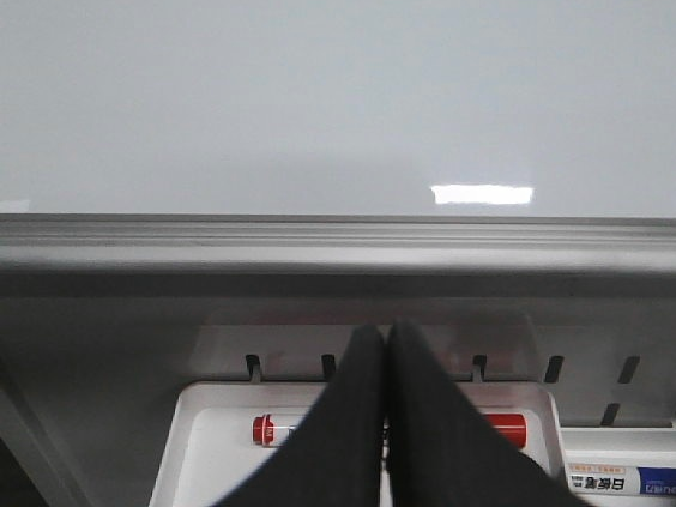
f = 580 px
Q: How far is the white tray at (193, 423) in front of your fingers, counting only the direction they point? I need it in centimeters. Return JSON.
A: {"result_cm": 16.1}
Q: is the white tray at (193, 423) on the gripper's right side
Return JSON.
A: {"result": false}
